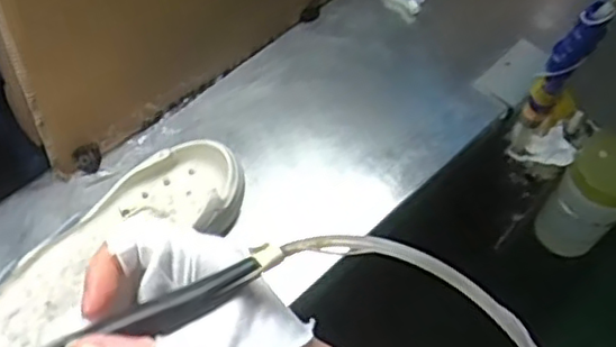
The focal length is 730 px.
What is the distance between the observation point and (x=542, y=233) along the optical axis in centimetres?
85.7

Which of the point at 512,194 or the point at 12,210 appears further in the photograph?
the point at 512,194

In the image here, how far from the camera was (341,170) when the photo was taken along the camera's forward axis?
68.6 cm

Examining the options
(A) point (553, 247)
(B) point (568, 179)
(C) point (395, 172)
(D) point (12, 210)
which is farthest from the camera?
(A) point (553, 247)

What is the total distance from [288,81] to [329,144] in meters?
0.087

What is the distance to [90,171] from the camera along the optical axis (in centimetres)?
64.2

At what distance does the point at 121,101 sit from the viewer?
2.091ft

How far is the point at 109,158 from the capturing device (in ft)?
2.146

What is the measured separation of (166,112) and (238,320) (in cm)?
41.7

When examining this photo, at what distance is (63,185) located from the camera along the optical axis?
0.635 m

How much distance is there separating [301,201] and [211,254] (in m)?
0.349

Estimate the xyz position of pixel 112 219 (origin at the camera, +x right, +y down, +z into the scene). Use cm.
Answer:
(-16.2, 3.8, 59.6)

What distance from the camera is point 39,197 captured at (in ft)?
2.051

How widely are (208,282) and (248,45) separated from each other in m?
0.452

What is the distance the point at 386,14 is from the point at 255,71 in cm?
17.2

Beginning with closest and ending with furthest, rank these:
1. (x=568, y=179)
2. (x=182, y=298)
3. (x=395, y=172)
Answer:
1. (x=182, y=298)
2. (x=395, y=172)
3. (x=568, y=179)

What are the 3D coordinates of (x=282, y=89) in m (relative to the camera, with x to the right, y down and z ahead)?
(-0.026, -0.084, 0.733)

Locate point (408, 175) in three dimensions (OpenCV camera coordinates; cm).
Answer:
(9.3, 0.2, 69.3)

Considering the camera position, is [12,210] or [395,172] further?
[395,172]

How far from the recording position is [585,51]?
64.8cm

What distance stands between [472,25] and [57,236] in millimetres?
523

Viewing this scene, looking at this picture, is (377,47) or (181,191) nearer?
(181,191)

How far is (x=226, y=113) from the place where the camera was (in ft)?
2.299
